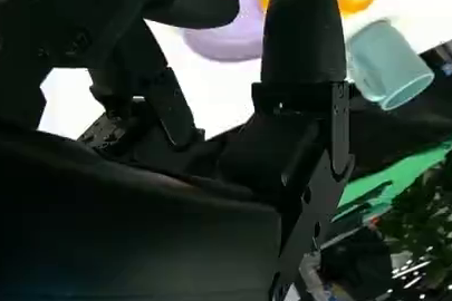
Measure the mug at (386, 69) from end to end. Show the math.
True span ≈ 11.0 cm
Opposite edges: (356, 34), (411, 99)
Span in the image = √((411 − 356)² + (99 − 34)²) = 85 px
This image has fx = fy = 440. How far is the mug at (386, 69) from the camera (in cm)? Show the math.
Depth = focal length × true span ÷ span in the image = 440 × 11.0 ÷ 85 = 56.9 cm
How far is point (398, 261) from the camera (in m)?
3.604
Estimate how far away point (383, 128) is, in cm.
108.2
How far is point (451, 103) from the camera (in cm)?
114.8
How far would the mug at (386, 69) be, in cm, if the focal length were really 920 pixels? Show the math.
Depth = focal length × true span ÷ span in the image = 920 × 11.0 ÷ 85 = 119.1 cm
